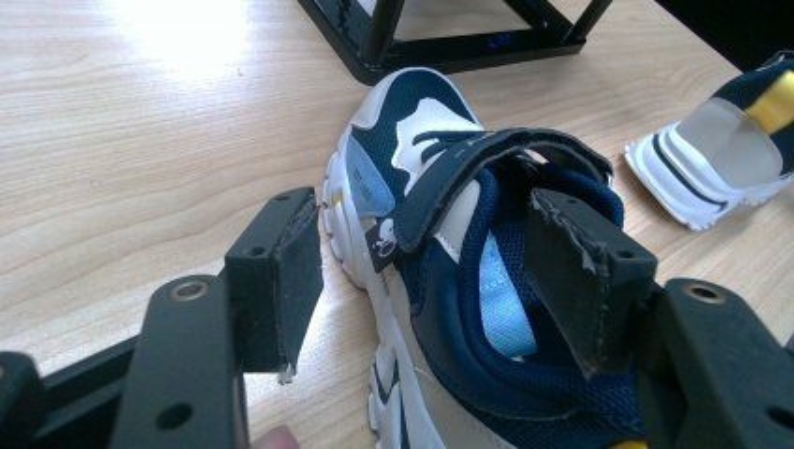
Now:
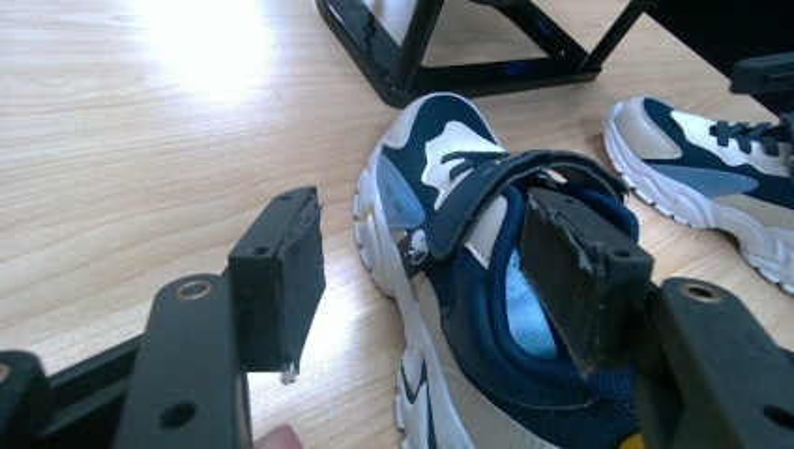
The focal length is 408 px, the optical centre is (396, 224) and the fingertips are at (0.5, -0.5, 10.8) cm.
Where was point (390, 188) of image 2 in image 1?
[359, 172]
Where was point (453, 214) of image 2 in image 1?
[422, 202]
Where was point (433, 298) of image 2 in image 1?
[403, 293]
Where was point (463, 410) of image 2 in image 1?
[436, 415]
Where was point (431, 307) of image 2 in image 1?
[402, 303]
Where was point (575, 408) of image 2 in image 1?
[553, 420]
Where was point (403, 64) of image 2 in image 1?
[375, 37]
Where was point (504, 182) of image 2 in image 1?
[477, 165]
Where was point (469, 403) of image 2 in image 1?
[442, 407]
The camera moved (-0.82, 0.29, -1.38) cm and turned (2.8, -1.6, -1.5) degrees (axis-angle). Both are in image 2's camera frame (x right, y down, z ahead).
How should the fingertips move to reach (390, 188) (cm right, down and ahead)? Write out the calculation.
Match in image 1: (359, 172)
Lens distortion: small
Without the rotation = (359, 172) rotated by (-2.8, 1.6, 1.5) degrees = (372, 191)
Parallax in x = 372 − 390 = -18 px
Pixels from centre = 372 − 396 = -24 px
Depth = (focal length × move right − pixels from centre × move ahead) / parallax = (408 × (-0.82) − (-24) × (-1.38)) / (-18) = (-334.56 − 33.12) / (-18) = -367.68 / (-18) = 20.4 cm
Right of the camera = (x − centre x) × depth / focal length = (390 − 396) × 20.4 / 408 = -0.3 cm
Down from the camera = (y − centre y) × depth / focal length = (188 − 224) × 20.4 / 408 = -1.8 cm
Offset = (right, down, depth) − fingertips = (-0.3, -1.8, 20.4) − (0.5, -0.5, 10.8) = (-0.8, -1.3, 9.6) cm
Between the fingers? no
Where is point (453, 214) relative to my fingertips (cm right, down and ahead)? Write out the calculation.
Match in image 1: (422, 202)
Lens distortion: small
Without the rotation = (422, 202) rotated by (-2.8, 1.6, 1.5) degrees = (434, 223)
Parallax in x = 434 − 453 = -19 px
Pixels from centre = 434 − 396 = 38 px
Depth = (focal length × move right − pixels from centre × move ahead) / parallax = (408 × (-0.82) − 38 × (-1.38)) / (-19) = (-334.56 − (-52.44)) / (-19) = -282.12 / (-19) = 14.8 cm
Right of the camera = (x − centre x) × depth / focal length = (453 − 396) × 14.8 / 408 = 2.1 cm
Down from the camera = (y − centre y) × depth / focal length = (214 − 224) × 14.8 / 408 = -0.4 cm
Offset = (right, down, depth) − fingertips = (2.1, -0.4, 14.8) − (0.5, -0.5, 10.8) = (1.6, 0.1, 4.0) cm
Between the fingers? no
